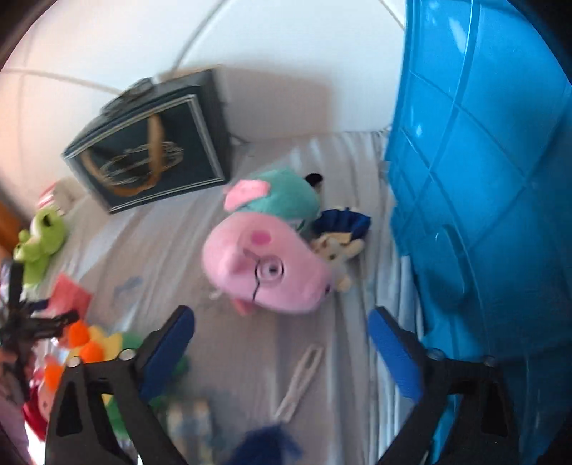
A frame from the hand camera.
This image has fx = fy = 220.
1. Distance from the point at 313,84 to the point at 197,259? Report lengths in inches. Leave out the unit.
13.8
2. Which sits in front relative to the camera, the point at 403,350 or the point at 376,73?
point at 403,350
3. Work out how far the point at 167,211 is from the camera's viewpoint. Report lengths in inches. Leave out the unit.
13.0
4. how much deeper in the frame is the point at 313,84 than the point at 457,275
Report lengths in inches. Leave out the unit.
8.8
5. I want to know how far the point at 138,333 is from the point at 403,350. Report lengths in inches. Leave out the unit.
11.6
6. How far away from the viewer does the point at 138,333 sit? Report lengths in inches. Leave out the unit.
9.0
